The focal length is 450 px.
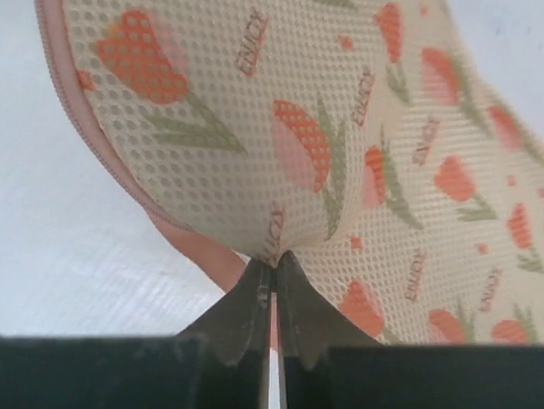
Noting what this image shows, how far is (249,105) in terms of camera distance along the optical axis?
12.4cm

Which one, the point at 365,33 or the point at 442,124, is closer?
the point at 365,33

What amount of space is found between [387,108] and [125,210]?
0.465ft

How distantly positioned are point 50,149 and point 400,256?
0.578 feet

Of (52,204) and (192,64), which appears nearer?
(192,64)

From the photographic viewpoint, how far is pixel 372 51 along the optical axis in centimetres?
16.6

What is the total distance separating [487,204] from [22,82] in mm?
233

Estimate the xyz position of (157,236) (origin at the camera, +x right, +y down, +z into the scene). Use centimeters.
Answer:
(-6.1, 1.7, 23.8)

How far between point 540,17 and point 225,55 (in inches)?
8.64

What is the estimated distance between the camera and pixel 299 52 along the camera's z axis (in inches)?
5.50

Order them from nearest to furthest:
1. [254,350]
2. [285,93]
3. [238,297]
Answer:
[254,350], [238,297], [285,93]

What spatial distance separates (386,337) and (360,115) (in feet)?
0.28

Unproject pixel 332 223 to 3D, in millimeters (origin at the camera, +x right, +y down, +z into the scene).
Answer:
(21, 7, 150)

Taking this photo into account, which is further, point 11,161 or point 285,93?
point 11,161

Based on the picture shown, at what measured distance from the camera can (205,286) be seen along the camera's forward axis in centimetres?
24.7

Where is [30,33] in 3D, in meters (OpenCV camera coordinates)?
(-0.116, -0.082, 0.214)

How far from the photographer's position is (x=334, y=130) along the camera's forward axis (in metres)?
0.15

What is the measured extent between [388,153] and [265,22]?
7.7 cm

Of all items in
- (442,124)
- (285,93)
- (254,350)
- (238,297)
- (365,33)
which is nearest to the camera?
(254,350)

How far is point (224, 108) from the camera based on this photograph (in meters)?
0.12

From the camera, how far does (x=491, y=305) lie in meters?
0.21

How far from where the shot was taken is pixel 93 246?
23.5cm

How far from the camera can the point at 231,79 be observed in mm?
122
